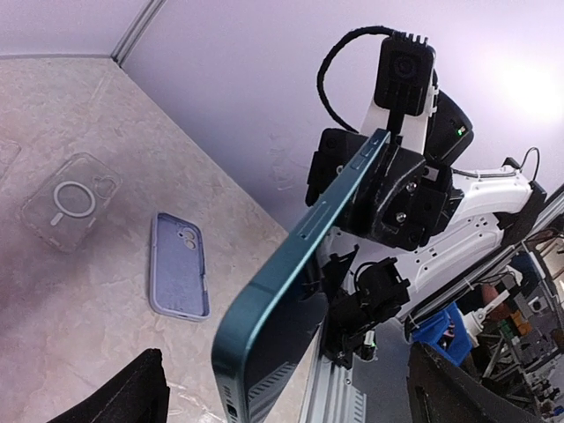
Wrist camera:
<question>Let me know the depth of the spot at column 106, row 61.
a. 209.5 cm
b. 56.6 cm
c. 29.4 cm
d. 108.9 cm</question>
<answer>b</answer>
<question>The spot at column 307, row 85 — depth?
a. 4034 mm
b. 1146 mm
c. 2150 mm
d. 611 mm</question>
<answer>d</answer>
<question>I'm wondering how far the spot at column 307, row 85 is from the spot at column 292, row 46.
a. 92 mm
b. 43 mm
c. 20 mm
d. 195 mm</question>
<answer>a</answer>
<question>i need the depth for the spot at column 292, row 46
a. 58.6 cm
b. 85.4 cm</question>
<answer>a</answer>
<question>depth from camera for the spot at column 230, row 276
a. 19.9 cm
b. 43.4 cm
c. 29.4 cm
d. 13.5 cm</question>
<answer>b</answer>
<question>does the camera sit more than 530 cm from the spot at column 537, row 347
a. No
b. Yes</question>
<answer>a</answer>
